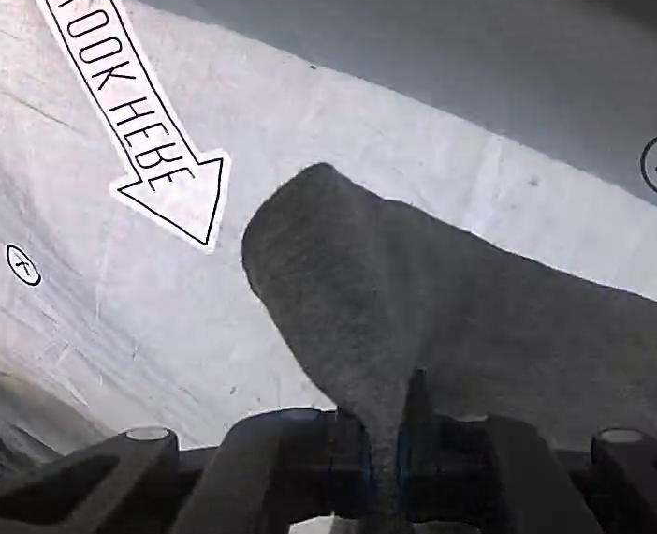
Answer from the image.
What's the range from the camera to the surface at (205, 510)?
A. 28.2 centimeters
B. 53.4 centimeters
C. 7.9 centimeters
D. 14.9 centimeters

C.

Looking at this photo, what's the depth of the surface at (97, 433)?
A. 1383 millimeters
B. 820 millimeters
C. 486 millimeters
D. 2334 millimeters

C.

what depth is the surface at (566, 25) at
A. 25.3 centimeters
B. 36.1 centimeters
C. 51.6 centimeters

A.

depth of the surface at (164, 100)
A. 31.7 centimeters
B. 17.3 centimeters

A.

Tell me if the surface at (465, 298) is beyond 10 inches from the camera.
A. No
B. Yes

A.

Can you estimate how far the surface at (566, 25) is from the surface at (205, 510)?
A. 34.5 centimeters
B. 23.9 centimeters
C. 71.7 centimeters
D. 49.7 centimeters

B.

